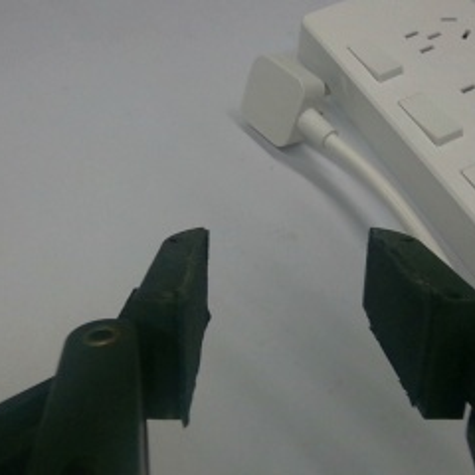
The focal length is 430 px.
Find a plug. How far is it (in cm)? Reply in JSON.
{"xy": [285, 92], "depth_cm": 19.8}
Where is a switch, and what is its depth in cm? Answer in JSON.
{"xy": [442, 129], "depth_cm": 18.7}
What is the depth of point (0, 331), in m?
0.182
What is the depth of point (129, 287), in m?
0.187
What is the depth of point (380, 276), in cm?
9.3
